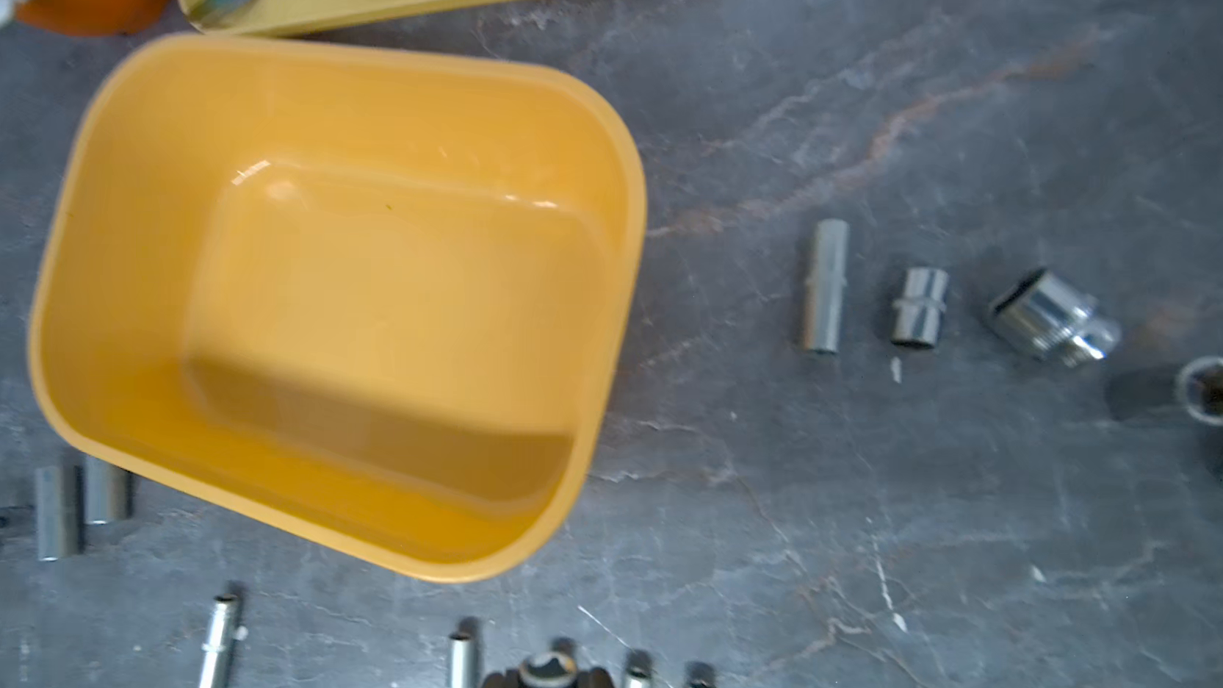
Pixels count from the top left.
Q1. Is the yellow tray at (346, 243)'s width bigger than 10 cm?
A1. Yes.

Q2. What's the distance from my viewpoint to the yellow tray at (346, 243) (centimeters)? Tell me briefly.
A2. Close to 24.8 cm.

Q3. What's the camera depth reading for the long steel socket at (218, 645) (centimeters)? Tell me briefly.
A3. Depth: 24.4 cm.

